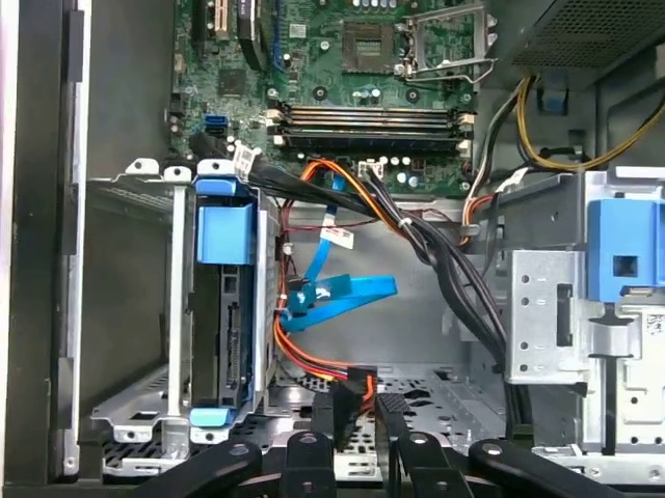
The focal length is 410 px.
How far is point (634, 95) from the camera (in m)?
0.30
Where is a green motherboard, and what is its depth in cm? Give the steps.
Position in the image: (313, 72)
Endpoints: (174, 86), (474, 99)
Apparent span = √((474 − 174)² + (99 − 86)²) = 300 px
Actual span ≈ 24.2 cm
Depth = focal length × actual span / apparent span = 410 × 24.2 / 300 = 33.1 cm
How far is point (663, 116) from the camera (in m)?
0.26
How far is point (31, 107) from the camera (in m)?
0.17
